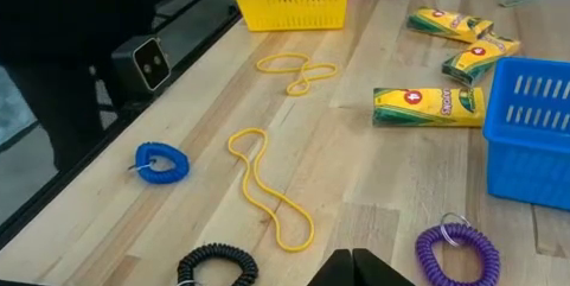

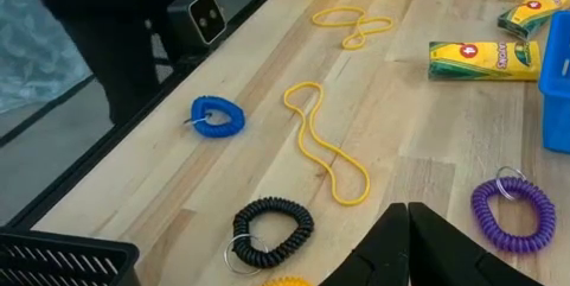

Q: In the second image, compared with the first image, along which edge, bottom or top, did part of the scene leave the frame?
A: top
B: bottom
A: A: top
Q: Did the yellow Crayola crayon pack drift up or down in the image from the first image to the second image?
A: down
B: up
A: B: up
